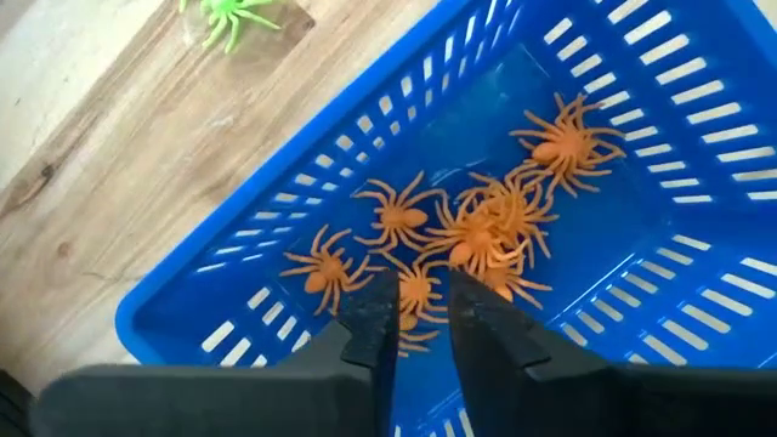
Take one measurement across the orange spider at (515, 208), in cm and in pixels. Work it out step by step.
True size ~ 2.1 cm
Opposite edges: (499, 226), (539, 184)
Apparent size = sqrt((539 - 499)**2 + (226 - 184)**2) = 58 px
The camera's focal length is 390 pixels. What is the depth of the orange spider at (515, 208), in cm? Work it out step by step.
Depth = focal length * true size / apparent size = 390 * 2.1 / 58 = 14.1 cm
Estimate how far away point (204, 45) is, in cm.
13.7
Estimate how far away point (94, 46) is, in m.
0.137
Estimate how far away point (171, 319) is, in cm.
9.7
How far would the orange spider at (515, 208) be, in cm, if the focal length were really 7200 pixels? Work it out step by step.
Depth = focal length * true size / apparent size = 7200 * 2.1 / 58 = 260.7 cm
